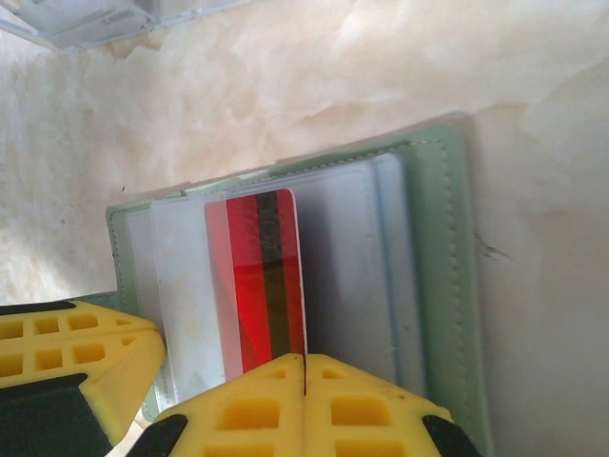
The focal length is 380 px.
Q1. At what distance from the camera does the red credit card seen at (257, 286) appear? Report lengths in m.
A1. 0.108

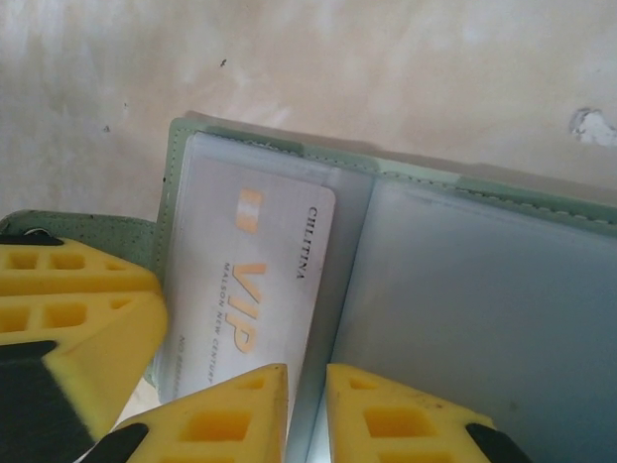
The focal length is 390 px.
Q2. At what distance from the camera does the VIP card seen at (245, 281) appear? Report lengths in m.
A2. 0.108

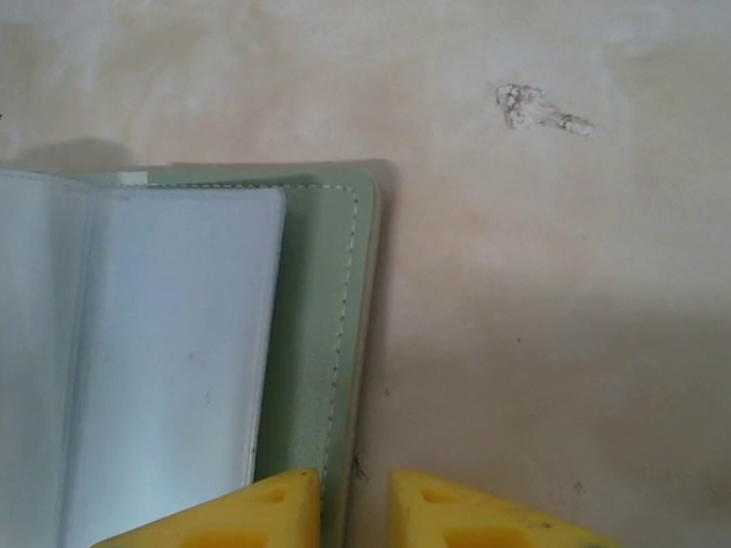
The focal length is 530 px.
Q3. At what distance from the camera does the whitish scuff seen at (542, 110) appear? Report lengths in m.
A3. 0.087

